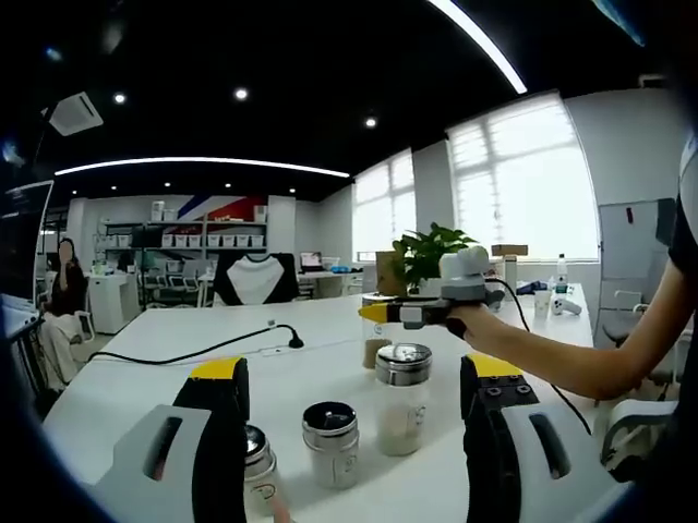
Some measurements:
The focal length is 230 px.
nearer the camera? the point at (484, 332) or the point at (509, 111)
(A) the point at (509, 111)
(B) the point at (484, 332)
B
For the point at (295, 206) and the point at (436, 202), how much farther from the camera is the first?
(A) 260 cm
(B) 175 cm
A
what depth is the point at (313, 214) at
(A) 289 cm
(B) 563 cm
B
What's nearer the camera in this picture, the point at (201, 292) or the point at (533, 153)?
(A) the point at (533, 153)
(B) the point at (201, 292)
A
